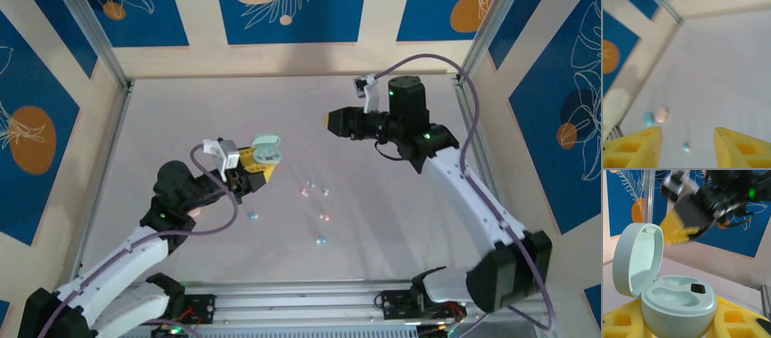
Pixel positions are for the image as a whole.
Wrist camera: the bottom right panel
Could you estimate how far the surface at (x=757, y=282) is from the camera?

738 mm.

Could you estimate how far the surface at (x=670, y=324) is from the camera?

55 mm.

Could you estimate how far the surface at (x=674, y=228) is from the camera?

207 mm.

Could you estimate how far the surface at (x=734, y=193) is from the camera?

272 mm.

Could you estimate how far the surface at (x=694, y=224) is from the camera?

211 mm.

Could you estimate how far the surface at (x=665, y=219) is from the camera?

209 mm.

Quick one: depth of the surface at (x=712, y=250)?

777 mm.

